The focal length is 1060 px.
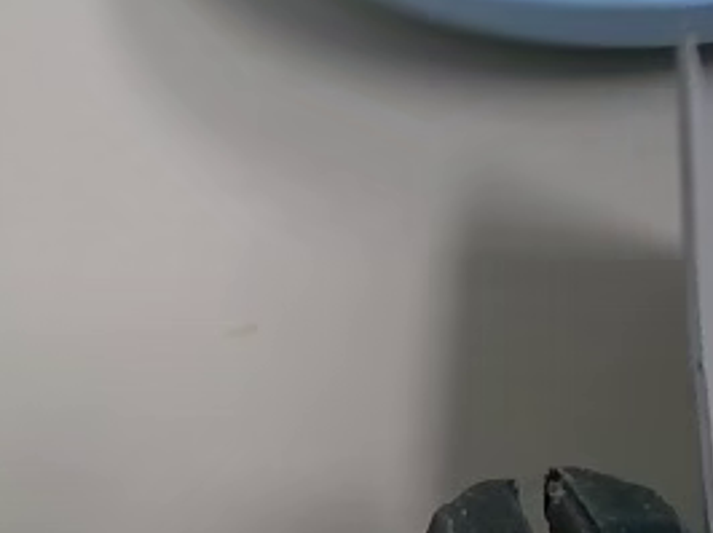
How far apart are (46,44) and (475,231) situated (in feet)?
0.334

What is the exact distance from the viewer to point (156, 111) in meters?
0.208

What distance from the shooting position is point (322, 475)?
0.518ft

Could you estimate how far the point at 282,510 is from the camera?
15.5 cm

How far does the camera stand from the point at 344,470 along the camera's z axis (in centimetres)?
15.8

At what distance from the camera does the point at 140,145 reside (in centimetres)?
20.4

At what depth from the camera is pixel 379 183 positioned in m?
0.188

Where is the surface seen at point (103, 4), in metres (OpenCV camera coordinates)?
(-0.052, -0.053, 0.229)

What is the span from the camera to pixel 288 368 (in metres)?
0.171

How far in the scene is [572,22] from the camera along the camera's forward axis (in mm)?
180

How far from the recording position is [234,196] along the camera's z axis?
7.59 inches

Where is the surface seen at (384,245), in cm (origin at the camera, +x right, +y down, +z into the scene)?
(0.5, -0.3, 18.1)

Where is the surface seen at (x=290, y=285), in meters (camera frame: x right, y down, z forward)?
(-0.011, 0.003, 0.180)
